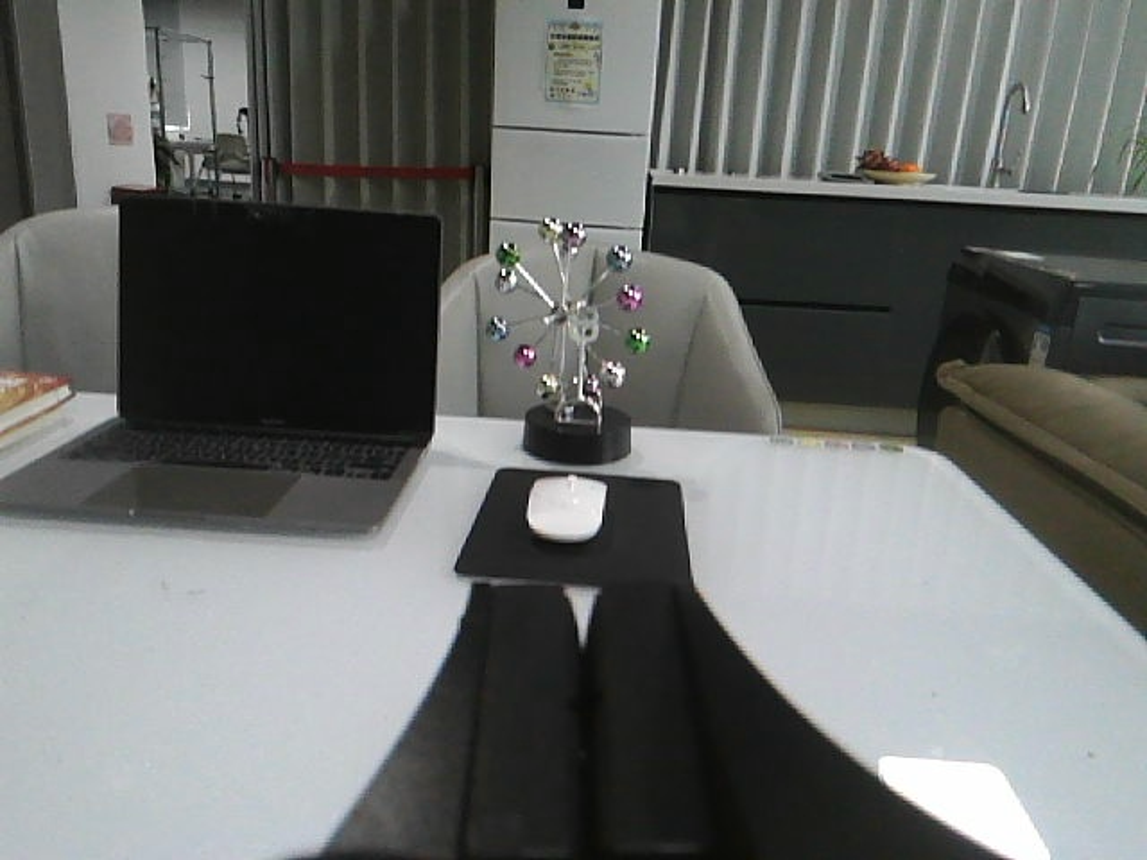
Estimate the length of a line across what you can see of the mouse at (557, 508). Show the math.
Real span: about 5.5 cm
Opposite edges: (527, 508), (603, 508)
Apparent span = 603 - 527 = 76 px
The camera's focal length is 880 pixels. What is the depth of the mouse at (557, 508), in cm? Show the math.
Depth = focal length * real span / apparent span = 880 * 5.5 / 76 = 63.7 cm
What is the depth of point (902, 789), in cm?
41.8
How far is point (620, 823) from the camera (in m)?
0.078
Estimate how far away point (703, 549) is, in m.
0.645
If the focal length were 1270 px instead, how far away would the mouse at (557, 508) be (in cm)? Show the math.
Depth = focal length * real span / apparent span = 1270 * 5.5 / 76 = 91.9 cm
